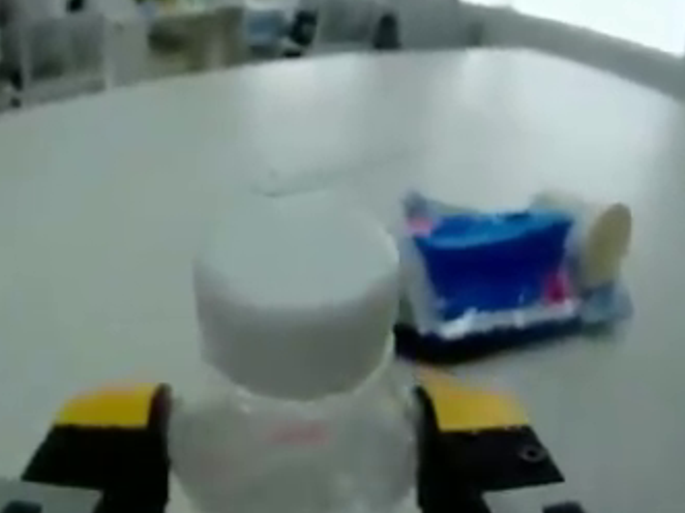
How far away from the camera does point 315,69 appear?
991 mm

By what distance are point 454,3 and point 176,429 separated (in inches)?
76.72

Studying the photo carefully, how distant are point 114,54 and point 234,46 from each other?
2.969 ft

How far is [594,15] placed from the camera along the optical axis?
1.93 m

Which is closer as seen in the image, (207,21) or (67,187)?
(67,187)

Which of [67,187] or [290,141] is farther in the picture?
[290,141]

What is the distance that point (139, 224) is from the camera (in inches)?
14.96

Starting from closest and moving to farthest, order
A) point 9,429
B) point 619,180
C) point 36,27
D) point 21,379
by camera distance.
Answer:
point 9,429 → point 21,379 → point 619,180 → point 36,27

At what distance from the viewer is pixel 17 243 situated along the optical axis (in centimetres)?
33.1

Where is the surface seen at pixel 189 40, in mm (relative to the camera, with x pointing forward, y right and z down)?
(3402, -1333, -1914)

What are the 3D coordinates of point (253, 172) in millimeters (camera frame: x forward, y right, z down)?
(488, -101, -95)

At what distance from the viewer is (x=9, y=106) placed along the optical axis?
4.961 feet

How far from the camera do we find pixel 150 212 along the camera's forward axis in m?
0.40

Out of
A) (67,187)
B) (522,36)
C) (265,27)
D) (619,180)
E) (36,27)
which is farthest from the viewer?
(265,27)

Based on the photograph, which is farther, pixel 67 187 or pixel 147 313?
pixel 67 187

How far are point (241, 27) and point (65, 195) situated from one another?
273.6 centimetres

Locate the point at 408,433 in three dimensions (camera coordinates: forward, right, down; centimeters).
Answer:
(9.3, 1.6, 4.0)

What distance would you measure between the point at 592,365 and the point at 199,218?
362mm

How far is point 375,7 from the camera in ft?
7.57

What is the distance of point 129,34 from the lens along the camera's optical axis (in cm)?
240.1

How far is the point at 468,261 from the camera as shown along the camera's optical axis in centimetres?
28.5

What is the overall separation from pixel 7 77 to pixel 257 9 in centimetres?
181.4

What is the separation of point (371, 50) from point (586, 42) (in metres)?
1.30
